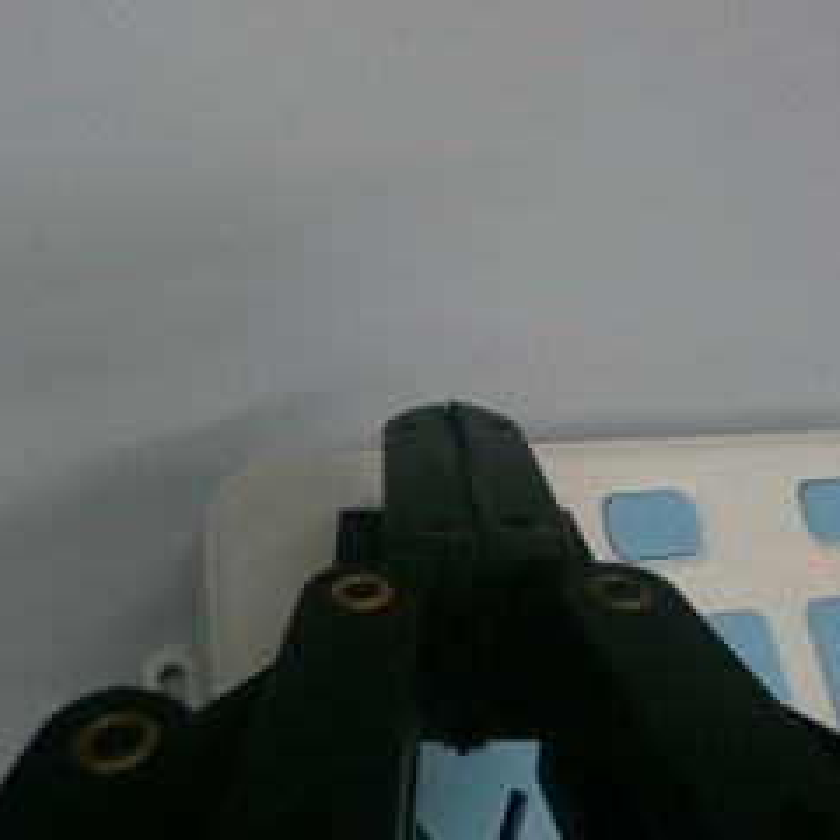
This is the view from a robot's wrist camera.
true width of the blue button at (649, 516): 1 cm.
